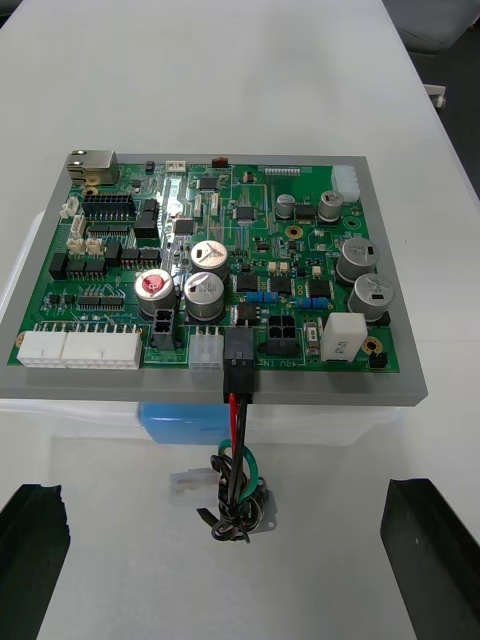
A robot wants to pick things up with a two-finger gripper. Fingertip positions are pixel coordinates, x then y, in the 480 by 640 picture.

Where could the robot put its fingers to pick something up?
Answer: [[64, 191], [118, 154]]

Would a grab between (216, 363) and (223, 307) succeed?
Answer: No

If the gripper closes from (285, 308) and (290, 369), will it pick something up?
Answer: Yes

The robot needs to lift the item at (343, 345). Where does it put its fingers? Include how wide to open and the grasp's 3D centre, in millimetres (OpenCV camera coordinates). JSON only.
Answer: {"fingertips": [[304, 304], [306, 377]], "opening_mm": 36, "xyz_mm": [30, 9, 171]}

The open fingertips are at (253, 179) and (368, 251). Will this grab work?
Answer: No

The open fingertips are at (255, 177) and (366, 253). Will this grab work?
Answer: No

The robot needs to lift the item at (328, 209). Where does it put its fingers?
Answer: [[310, 182], [312, 246]]

